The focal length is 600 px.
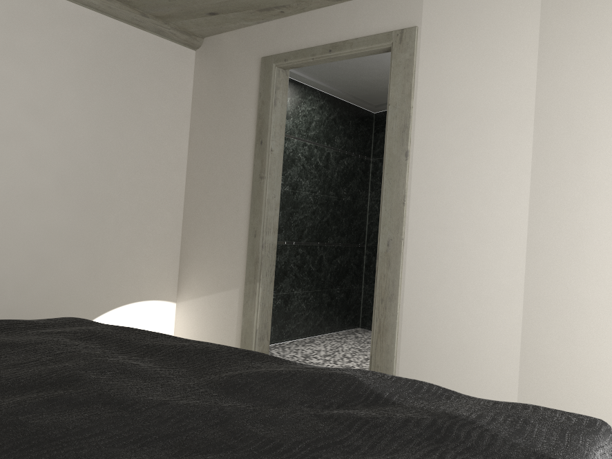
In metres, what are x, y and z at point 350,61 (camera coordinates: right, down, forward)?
(0.42, -1.59, 5.70)

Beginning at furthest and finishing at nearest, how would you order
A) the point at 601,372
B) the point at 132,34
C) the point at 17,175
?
the point at 132,34
the point at 17,175
the point at 601,372

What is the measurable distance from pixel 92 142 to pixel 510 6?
3108 mm

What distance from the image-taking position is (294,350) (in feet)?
20.4

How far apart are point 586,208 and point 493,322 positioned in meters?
0.82

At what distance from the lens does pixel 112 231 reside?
488 cm

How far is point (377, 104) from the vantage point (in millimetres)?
7444

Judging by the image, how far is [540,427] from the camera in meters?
1.35

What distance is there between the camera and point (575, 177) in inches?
118

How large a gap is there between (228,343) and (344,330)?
9.53ft

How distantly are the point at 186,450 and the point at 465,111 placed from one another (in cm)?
275

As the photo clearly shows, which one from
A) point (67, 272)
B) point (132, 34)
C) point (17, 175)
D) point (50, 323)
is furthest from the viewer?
point (132, 34)

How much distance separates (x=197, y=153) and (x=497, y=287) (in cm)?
300

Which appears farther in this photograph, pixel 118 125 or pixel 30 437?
pixel 118 125

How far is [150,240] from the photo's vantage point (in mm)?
5166

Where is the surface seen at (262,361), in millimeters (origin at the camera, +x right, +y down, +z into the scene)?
(-136, 431, 2024)

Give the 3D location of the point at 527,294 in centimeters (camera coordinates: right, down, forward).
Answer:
(120, 36, 317)

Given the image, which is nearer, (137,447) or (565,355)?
(137,447)

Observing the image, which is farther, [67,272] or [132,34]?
[132,34]

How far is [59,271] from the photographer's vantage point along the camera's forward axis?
4.57 m

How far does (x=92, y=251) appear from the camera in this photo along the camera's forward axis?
4.76m

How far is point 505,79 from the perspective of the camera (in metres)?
3.29

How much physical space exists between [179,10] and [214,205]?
1508 mm
